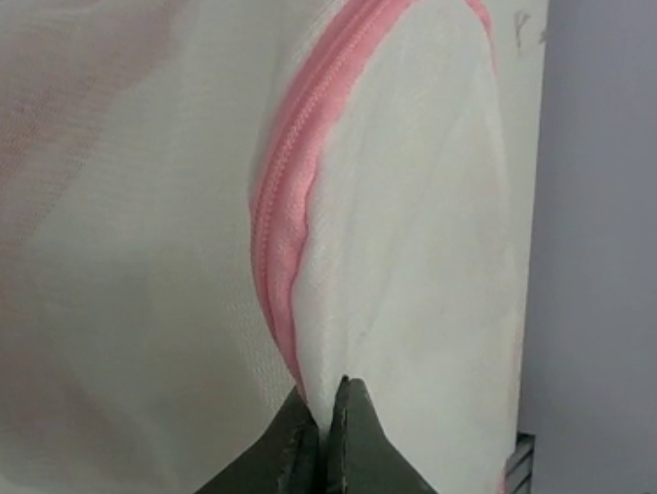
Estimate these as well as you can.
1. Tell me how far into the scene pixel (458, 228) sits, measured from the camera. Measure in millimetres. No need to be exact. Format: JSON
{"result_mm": 203}
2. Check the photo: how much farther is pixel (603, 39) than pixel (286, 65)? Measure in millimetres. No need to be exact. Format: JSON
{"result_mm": 615}
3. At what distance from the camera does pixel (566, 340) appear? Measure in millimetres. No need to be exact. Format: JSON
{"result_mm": 763}
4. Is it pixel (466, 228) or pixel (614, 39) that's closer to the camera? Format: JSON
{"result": "pixel (466, 228)"}
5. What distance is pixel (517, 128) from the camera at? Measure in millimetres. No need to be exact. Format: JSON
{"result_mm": 664}
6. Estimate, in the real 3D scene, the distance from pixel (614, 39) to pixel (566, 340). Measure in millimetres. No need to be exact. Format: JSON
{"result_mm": 338}
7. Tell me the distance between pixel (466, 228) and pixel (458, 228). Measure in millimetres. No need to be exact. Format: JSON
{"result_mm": 5}
